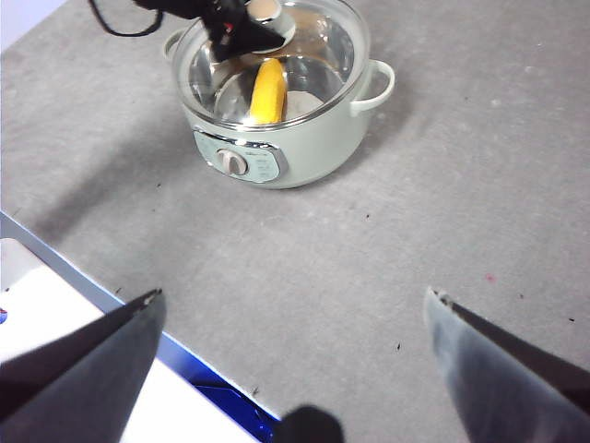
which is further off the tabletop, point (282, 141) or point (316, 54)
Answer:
point (282, 141)
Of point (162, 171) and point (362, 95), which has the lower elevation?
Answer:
point (162, 171)
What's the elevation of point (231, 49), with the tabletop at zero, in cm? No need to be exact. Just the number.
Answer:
12
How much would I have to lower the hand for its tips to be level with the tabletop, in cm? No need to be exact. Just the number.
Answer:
35
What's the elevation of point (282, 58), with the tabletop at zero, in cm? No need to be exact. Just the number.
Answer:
6
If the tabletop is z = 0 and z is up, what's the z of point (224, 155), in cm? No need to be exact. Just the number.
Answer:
9
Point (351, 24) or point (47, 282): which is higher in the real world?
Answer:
point (351, 24)
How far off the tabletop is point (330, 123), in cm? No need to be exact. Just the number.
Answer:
11
